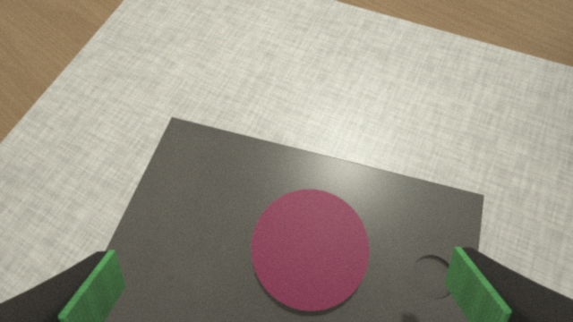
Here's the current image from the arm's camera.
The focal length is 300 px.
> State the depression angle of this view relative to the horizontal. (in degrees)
68 degrees
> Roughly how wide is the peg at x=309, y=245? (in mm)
52 millimeters
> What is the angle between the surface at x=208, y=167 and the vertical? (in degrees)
90 degrees
